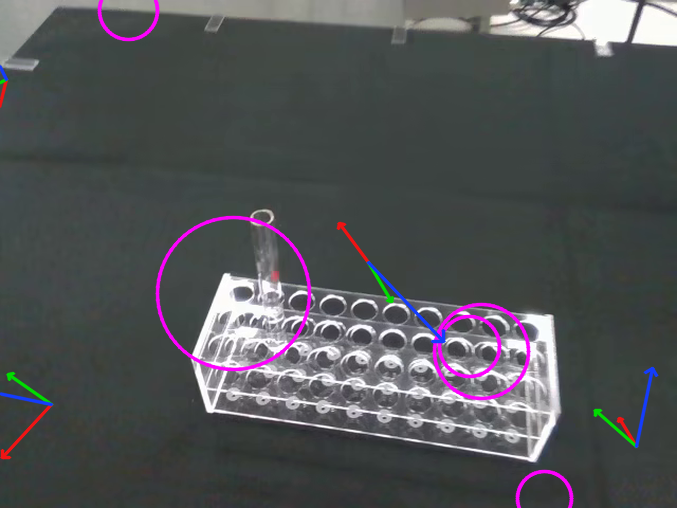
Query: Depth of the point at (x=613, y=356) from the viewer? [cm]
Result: 53.9 centimetres
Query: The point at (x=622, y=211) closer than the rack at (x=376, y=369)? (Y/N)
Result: N
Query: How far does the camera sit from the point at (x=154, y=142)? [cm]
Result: 73.5 centimetres
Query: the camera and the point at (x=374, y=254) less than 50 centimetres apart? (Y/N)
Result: N
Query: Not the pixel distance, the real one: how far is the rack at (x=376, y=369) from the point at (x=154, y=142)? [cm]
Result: 40.7 centimetres
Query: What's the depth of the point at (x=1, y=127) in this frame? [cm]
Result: 75.2 centimetres
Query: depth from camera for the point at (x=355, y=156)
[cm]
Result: 71.8 centimetres
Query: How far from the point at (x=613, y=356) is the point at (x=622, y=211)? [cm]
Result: 18.4 centimetres
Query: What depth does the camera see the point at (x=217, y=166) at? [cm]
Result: 70.6 centimetres
